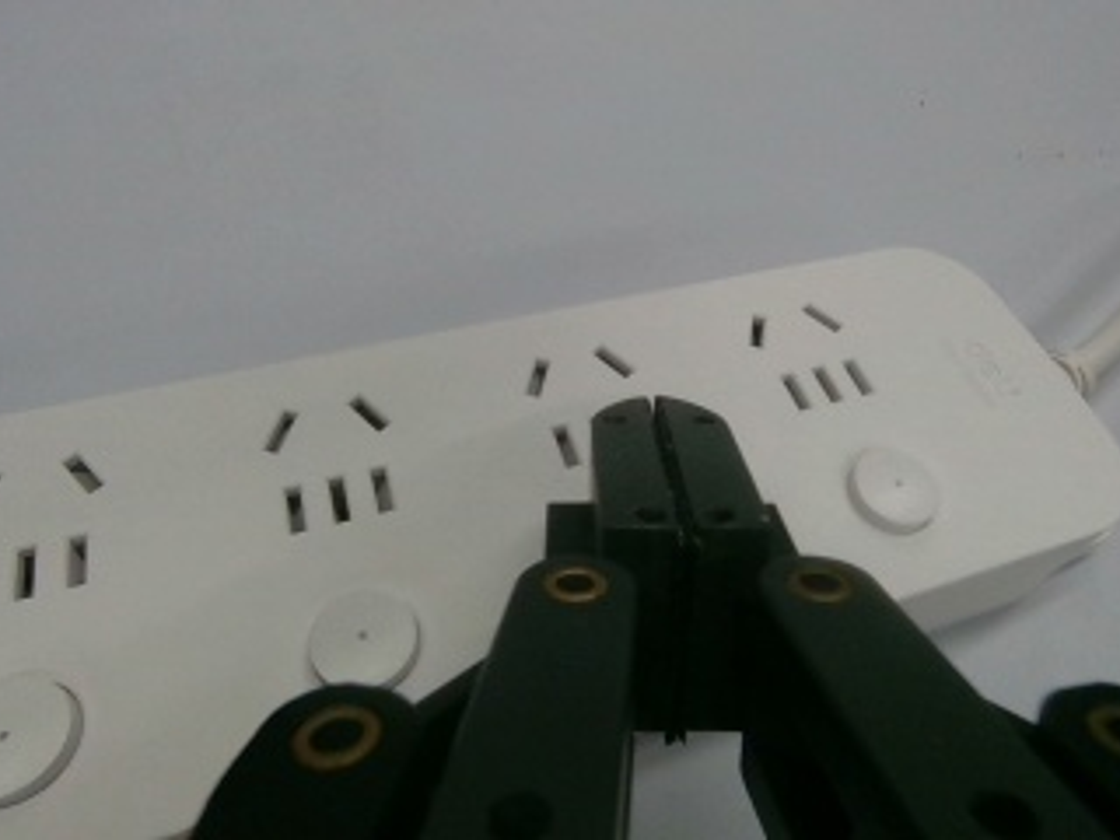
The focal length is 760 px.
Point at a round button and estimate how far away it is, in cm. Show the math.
Pixel: (894, 488)
Endpoints: (853, 467), (934, 516)
Apparent size = sqrt((934 - 853)**2 + (516 - 467)**2) = 95 px
Real size ~ 1.4 cm
Depth = focal length * real size / apparent size = 760 * 1.4 / 95 = 11.2 cm
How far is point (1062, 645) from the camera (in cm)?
14.3
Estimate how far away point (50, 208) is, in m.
0.185
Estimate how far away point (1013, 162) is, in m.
0.227
